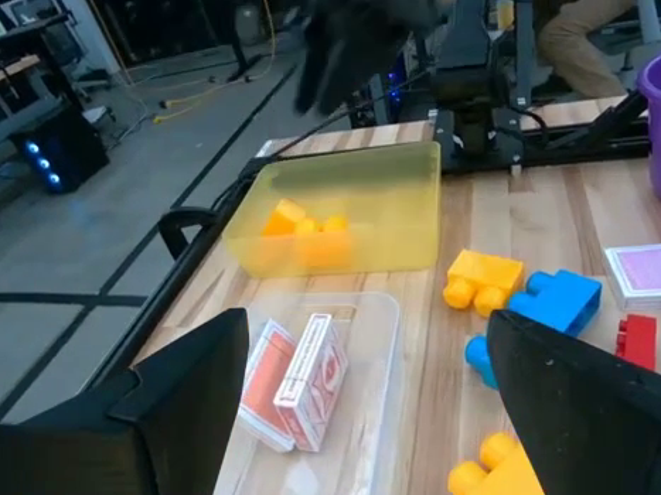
Operator: What is the depth value of pixel (317, 344)? (in centimeters)
Robot: 37
Operator: Between pixel (89, 290) and pixel (303, 352), what's the distance? (in centimeters)
Robot: 226
Operator: What's the depth of pixel (329, 159) in this frame? (in centimeters)
Robot: 67
